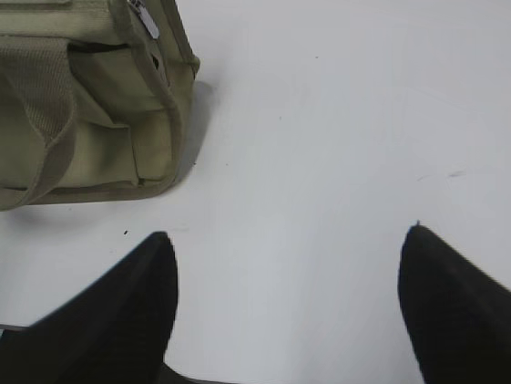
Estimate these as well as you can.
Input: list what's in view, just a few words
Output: olive-green fabric bag, white tabletop, dark gripper fingers
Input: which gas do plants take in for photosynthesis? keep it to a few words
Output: carbon dioxide
Input: The bag at 86,90 right of the gripper? Reply YES or NO.
Output: NO
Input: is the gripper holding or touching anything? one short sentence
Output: The gripper doesn't appear to be holding anything.
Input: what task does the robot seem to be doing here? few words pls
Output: probably handling or approaching a bag
